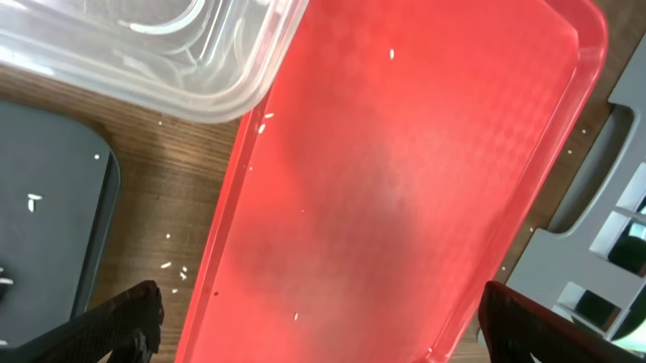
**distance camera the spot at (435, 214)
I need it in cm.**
Depth: 30 centimeters.

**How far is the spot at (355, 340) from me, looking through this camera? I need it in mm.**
317 millimeters, roughly.

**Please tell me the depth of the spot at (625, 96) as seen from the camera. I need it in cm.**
Its depth is about 33 centimeters.

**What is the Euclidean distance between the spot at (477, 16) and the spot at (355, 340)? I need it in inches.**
About 12 inches.

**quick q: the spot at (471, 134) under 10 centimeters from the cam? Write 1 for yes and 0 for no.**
0

